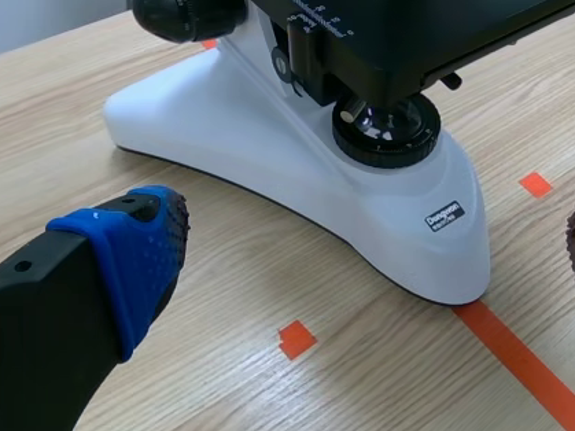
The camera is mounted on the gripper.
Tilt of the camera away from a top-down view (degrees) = 38°
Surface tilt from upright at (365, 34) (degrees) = 87°
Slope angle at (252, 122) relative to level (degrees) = 30°
